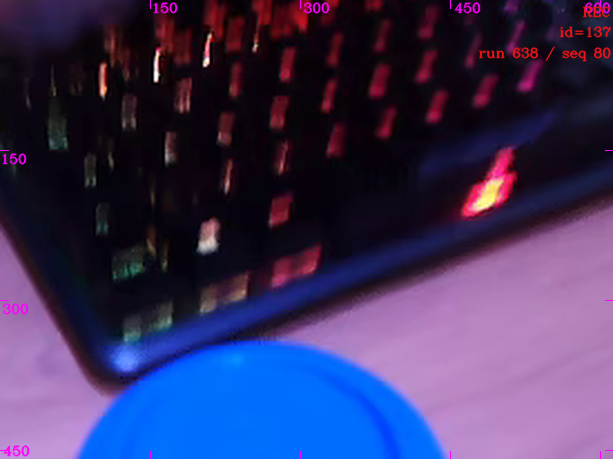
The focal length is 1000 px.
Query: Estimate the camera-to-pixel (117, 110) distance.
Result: 12.2 inches
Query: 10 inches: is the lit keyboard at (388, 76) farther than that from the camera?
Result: yes
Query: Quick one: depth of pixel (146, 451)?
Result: 3.6 inches
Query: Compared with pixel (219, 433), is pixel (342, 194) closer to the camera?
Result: no
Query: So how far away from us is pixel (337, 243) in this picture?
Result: 11.6 inches
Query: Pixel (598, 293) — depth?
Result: 13.0 inches
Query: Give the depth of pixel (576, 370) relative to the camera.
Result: 11.9 inches
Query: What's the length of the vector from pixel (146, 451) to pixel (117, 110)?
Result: 9.0 inches
